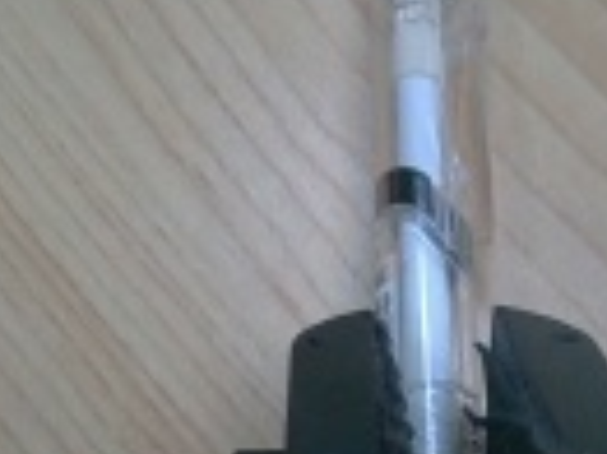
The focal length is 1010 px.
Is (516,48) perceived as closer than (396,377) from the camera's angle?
No

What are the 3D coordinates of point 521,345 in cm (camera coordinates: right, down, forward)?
(1.9, 1.0, 8.7)

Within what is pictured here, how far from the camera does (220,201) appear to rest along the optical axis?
13.9cm

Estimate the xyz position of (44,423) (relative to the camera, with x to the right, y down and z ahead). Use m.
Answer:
(-0.032, 0.025, 0.124)

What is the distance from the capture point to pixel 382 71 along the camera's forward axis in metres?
0.139

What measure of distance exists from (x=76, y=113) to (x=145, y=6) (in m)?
0.021

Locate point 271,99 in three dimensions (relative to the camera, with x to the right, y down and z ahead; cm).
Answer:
(-0.4, -1.8, 14.7)

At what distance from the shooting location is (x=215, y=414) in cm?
12.2

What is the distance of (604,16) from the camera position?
14.9 centimetres

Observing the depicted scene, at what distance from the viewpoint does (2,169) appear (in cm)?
14.6

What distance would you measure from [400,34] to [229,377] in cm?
5.2

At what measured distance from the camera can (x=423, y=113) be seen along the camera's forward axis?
124 mm

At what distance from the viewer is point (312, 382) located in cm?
8.4

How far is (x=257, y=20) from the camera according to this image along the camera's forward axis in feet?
0.510

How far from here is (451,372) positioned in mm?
95

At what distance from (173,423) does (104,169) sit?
0.040 m

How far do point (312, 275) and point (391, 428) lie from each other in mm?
52

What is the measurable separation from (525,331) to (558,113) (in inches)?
2.32
